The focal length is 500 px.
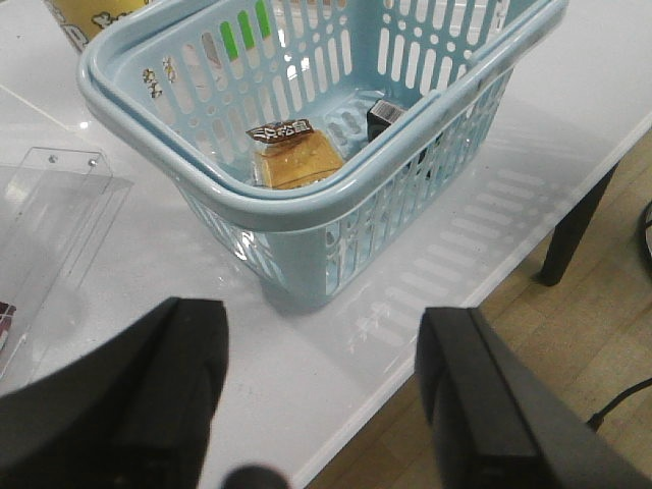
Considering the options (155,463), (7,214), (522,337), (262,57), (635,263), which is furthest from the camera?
(635,263)

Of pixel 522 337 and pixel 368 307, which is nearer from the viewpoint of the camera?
pixel 368 307

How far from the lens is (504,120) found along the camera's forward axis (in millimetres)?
535

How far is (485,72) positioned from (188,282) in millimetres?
298

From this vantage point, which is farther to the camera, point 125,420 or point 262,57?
point 262,57

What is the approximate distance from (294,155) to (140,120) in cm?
17.6

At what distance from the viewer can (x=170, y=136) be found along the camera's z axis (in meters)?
0.29

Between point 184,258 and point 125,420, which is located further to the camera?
point 184,258

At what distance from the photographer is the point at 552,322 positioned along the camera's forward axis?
1.24 metres

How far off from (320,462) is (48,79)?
563 mm

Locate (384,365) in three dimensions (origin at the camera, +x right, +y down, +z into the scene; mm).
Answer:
(45, 112, 391)

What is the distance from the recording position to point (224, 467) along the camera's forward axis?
357 mm

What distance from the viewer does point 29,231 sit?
0.49m

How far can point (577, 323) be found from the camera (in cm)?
123.5

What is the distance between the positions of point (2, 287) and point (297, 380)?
28.7cm

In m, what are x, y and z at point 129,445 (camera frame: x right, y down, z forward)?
(-0.029, 0.033, 0.074)

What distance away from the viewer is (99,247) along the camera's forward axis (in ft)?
1.56

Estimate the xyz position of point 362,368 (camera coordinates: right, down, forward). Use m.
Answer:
(0.028, 0.114, 0.390)

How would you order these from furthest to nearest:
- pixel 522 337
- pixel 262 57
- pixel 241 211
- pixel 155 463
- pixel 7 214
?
pixel 522 337 > pixel 7 214 > pixel 262 57 > pixel 241 211 > pixel 155 463

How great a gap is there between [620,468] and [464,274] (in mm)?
373

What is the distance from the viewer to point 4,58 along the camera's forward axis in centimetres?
66.7

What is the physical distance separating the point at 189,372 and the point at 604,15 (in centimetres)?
70.9

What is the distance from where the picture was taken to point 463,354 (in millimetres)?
94
